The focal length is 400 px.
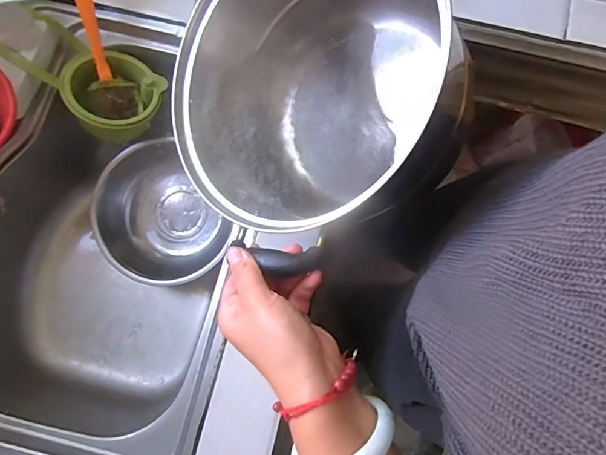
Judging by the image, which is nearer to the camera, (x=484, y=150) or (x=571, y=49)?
(x=571, y=49)

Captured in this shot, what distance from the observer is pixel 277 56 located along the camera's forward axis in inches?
17.63

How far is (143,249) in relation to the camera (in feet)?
2.118

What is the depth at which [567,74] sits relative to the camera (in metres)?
0.603

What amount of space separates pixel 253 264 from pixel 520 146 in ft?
3.659

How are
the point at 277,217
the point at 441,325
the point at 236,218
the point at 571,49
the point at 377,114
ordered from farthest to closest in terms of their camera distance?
the point at 571,49
the point at 377,114
the point at 277,217
the point at 236,218
the point at 441,325

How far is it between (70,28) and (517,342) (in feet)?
2.176

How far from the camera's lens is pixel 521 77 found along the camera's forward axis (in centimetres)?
66.1

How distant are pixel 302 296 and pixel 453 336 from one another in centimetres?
11.7

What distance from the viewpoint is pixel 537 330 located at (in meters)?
0.207

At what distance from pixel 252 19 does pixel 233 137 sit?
0.416ft

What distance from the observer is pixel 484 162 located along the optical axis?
3.992 ft

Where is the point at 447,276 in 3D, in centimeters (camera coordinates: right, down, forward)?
(10.5, 3.5, 29.4)

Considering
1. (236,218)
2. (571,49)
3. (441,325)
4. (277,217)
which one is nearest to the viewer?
(441,325)

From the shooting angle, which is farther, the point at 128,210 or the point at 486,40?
the point at 128,210

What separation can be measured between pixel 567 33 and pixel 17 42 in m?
0.748

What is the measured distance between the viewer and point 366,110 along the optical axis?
455mm

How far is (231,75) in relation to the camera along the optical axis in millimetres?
437

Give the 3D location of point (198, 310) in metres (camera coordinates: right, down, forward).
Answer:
(-0.176, 0.138, 0.686)

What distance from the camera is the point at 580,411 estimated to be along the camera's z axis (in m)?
0.170

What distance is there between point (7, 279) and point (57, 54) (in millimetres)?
361

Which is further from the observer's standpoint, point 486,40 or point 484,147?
point 484,147

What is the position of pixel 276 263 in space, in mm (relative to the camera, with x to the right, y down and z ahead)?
(-20, 27, 304)
